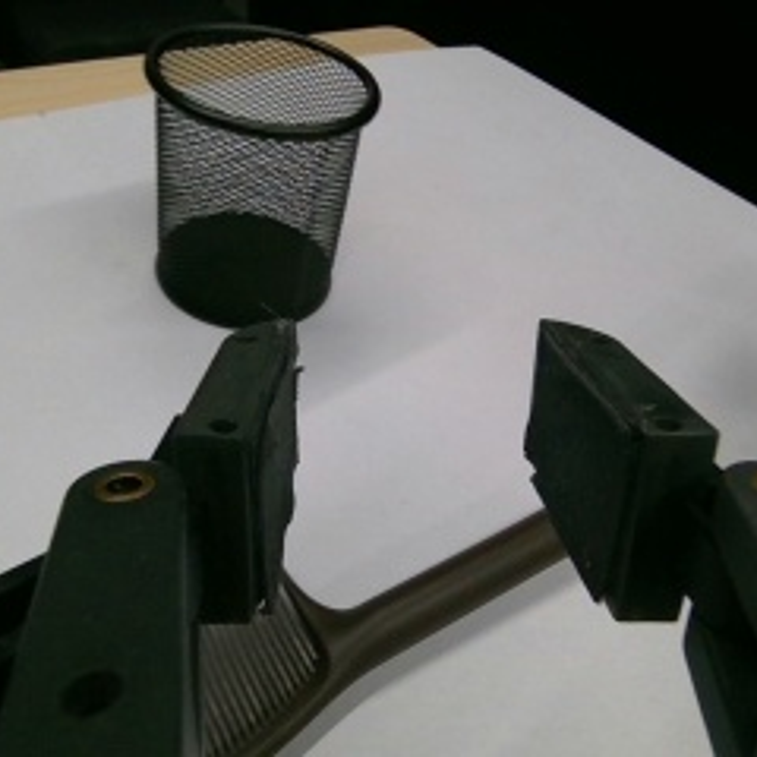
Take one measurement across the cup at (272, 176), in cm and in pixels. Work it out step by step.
Real size ≈ 7.6 cm
Endpoints: (159, 176), (351, 176)
Size in the image = 351 - 159 = 192 px
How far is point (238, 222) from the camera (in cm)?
26.7
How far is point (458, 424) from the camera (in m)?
0.293
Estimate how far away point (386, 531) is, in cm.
24.9
